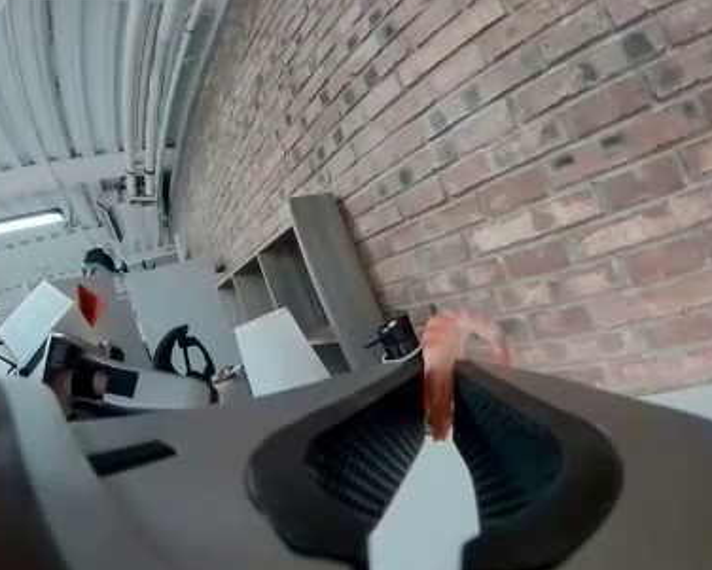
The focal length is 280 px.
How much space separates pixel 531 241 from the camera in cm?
39.3

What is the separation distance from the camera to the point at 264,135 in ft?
3.155

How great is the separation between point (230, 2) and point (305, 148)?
1103 mm

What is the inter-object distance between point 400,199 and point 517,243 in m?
0.261

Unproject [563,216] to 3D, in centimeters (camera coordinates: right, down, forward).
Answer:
(30.2, -9.2, 33.9)

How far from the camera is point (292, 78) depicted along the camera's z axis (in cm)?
73.6

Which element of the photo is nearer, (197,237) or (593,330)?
(593,330)

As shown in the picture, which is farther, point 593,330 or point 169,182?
point 169,182

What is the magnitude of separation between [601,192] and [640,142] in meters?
0.089

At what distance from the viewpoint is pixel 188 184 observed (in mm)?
2213

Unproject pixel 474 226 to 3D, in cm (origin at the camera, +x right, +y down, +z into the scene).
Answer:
(20.5, -10.0, 46.3)

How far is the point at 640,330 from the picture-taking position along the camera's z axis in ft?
0.990

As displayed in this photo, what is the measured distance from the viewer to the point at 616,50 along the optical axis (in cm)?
18.9

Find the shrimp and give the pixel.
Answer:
(442, 360)

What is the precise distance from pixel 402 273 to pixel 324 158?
37.3 centimetres

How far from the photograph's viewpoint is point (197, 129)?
1679mm

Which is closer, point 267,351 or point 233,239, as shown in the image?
point 267,351

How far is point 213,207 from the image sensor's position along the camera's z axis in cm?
171.7
